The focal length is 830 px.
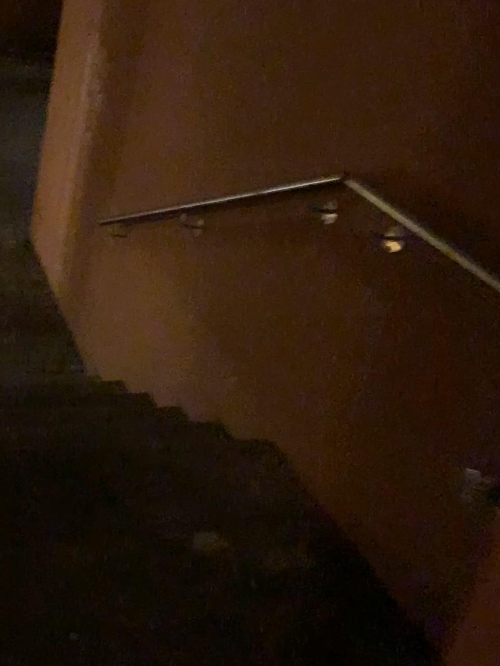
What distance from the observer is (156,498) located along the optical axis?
223 cm

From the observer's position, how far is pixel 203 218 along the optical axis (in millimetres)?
3088

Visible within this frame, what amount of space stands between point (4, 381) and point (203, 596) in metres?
1.94

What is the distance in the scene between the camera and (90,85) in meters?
4.52

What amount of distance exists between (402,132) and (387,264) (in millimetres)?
331

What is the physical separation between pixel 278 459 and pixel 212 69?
59.4 inches

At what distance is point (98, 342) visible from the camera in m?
4.18

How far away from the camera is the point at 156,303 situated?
138 inches

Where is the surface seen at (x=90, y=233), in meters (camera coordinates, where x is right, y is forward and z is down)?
(-0.84, 4.34, -0.52)

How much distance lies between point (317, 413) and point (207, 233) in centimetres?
99

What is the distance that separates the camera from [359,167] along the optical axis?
7.31 feet

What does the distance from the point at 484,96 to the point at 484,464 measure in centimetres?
78

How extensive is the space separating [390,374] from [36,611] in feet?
3.21

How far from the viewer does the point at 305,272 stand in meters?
2.45

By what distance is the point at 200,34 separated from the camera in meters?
3.21

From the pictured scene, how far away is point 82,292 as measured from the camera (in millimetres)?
4458

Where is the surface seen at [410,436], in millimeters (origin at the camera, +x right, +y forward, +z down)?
(377, 2000, 242)

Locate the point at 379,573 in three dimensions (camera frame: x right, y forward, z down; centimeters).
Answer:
(31, 209, 58)
